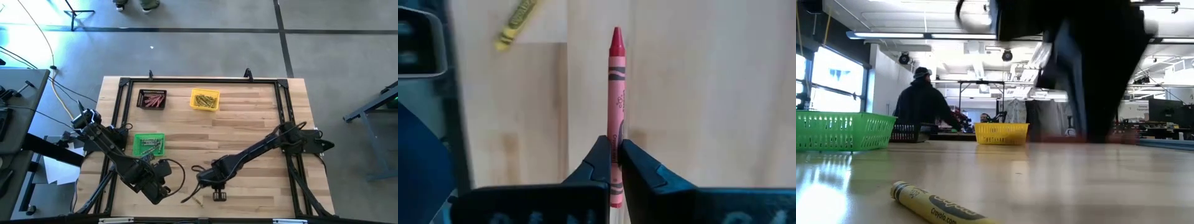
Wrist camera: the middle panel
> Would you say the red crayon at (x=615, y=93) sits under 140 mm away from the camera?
Yep.
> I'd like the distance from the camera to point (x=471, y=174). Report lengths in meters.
Around 0.192 m.
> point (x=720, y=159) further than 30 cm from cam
Nope.
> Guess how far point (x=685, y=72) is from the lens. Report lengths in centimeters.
Around 13.0 cm.
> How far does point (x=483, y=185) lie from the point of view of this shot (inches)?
Around 7.5 in.
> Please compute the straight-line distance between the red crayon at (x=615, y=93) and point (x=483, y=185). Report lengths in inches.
Around 6.7 in.
